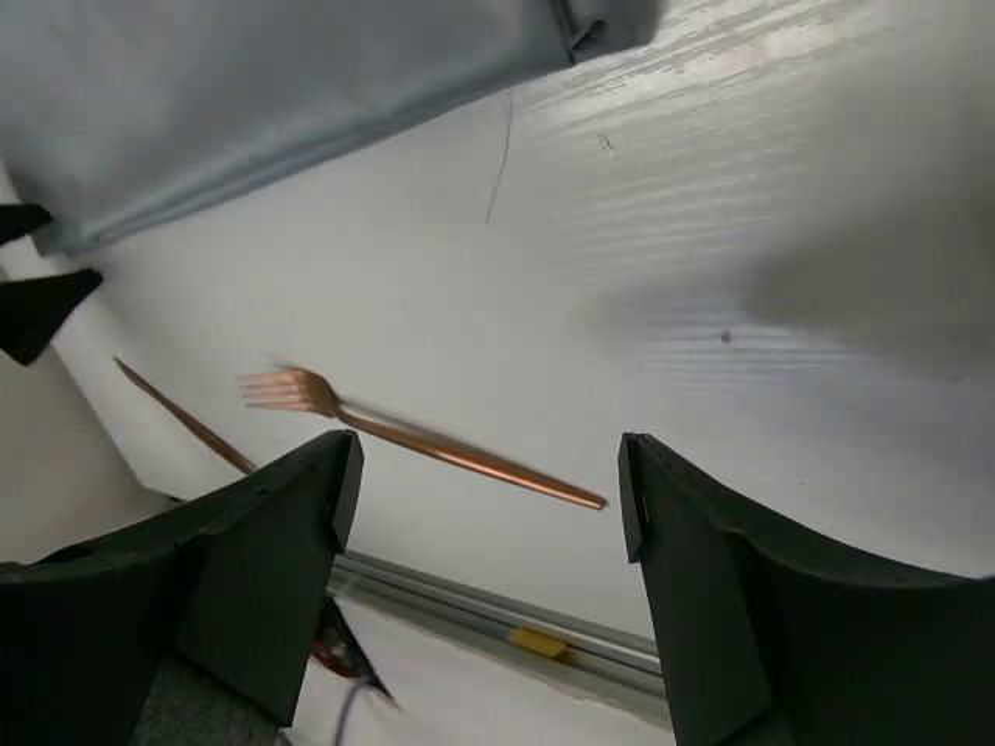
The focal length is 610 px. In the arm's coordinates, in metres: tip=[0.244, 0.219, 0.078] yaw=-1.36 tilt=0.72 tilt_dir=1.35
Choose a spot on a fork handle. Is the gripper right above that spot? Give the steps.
Fork handle: pixel (367, 420)
Where the gripper would land: (621, 340)
Error right in the picture ≈ -0.133 m
Error up in the picture ≈ -0.095 m
Picture right, in the arm's axes = (cos(yaw), sin(yaw)) = (cos(-1.36), sin(-1.36)) = (0.209, -0.978)
Picture up, in the arm's axes = (-sin(yaw), cos(yaw)) = (0.978, 0.209)
Move = error right * picture right + error up * picture up = -0.133 * (0.209, -0.978) + (-0.095) * (0.978, 0.209) = (-0.121, 0.110) m
Goal = tip + move = (0.244, 0.219) + (-0.121, 0.110) = (0.123, 0.329) m
Length of the move = sqrt((-0.121)^2 + 0.110^2) = 0.164 m
Lined up (within 0.02 m)? 0.164 >= 0.02, so no
